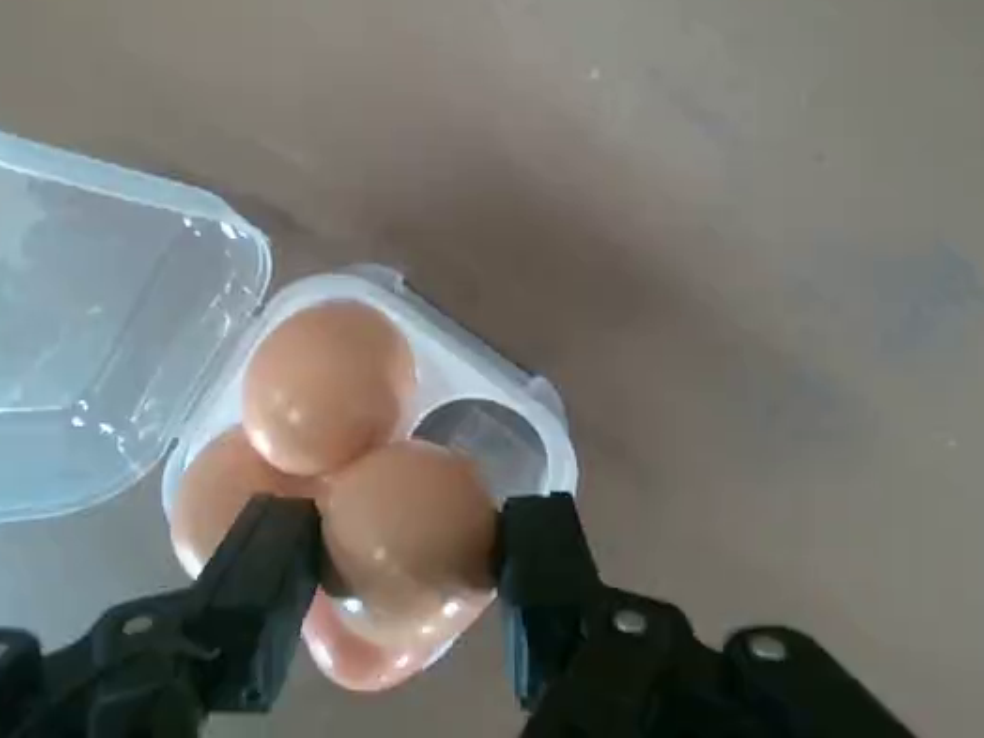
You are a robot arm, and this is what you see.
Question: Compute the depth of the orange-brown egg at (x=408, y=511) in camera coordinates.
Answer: approximately 127mm

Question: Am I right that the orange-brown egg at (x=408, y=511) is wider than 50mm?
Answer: no

